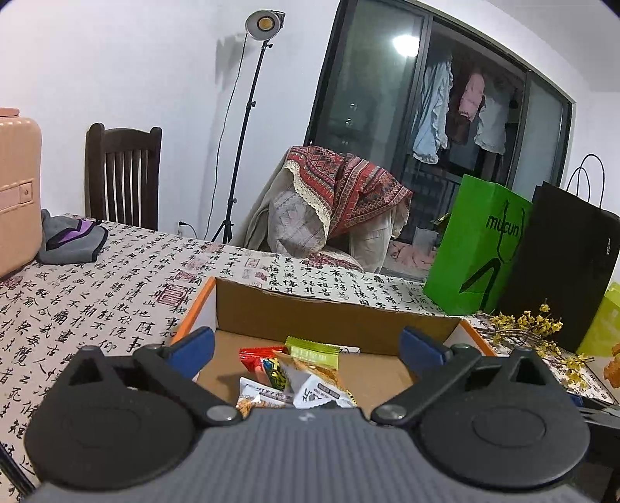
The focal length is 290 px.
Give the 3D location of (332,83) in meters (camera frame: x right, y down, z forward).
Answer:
(0.166, -1.159, 1.673)

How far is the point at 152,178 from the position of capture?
95.4 centimetres

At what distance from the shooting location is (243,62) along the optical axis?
4.457 feet

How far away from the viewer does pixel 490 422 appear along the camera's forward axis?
0.05 meters

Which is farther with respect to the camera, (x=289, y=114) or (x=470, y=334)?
(x=289, y=114)

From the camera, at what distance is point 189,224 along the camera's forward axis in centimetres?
159.9

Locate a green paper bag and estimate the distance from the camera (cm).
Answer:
[477,248], 47.3 cm

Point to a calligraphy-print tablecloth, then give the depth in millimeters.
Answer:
(97, 310), 295 millimeters

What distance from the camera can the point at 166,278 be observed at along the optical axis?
417 mm

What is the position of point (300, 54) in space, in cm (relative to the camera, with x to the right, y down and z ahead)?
(-4.3, -126.4, 148.3)

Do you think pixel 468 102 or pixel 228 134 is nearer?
pixel 228 134

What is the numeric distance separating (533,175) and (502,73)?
1.02 metres

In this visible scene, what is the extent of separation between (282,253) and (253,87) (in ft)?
3.39

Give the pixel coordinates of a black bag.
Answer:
[562, 263]

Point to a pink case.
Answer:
(16,194)

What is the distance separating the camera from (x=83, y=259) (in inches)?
14.86

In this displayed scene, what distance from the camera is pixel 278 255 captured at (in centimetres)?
60.4

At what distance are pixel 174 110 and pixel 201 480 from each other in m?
1.36

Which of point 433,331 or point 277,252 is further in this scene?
point 277,252

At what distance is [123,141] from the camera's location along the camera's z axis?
2.357 ft

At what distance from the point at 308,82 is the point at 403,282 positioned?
1.52m
